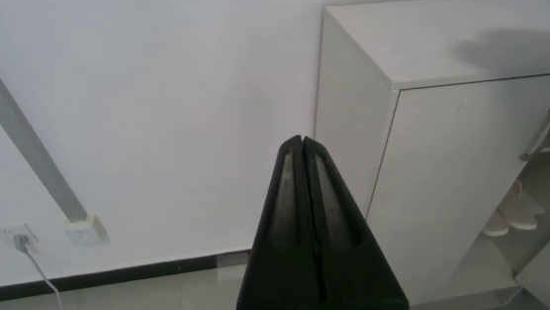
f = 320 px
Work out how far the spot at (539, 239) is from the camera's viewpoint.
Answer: About 77.4 cm.
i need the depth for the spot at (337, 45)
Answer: About 51.3 cm.
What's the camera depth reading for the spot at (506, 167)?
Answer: About 48.1 cm.
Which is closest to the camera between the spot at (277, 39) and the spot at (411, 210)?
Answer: The spot at (411, 210).
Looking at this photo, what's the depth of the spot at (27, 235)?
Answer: About 81.0 cm.
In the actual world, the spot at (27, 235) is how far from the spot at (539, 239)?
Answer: About 126.8 cm.
